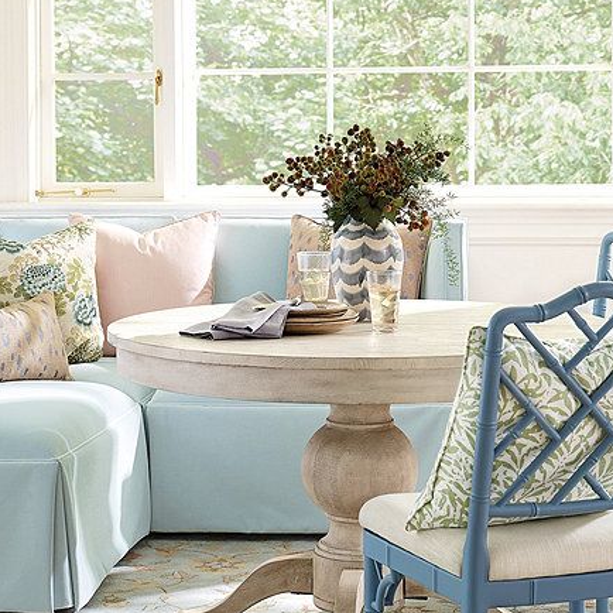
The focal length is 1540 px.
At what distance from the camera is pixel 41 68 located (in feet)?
18.2

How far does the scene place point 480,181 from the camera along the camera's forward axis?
18.1ft

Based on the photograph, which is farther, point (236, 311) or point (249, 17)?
point (249, 17)

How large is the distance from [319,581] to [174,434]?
1.03m

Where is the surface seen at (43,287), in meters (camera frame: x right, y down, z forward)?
(-0.79, -0.06, 4.57)

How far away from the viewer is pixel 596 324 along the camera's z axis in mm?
3714

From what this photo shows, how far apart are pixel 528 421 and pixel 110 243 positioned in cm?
265

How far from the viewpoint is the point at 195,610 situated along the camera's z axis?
3776 millimetres

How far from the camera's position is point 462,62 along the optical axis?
18.0 feet

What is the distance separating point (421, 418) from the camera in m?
4.48

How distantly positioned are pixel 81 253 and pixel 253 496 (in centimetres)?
93

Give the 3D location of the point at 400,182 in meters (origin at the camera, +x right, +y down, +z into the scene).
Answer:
(0.22, -0.28, 3.56)

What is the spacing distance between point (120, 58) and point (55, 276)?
3.96ft

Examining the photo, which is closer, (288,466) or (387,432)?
(387,432)

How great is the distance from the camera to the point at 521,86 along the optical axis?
5.46m

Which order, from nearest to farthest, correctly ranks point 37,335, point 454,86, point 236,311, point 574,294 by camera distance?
point 574,294 < point 236,311 < point 37,335 < point 454,86

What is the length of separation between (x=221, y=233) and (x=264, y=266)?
190 millimetres

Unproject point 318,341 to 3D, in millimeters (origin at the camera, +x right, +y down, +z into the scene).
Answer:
(25, 73, 3254)

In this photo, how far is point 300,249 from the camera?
16.0 ft

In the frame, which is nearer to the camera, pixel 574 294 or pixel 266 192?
pixel 574 294

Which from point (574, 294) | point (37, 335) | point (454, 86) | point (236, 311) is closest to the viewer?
point (574, 294)

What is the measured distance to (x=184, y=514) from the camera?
4.52 m

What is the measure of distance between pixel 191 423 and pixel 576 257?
1569 mm
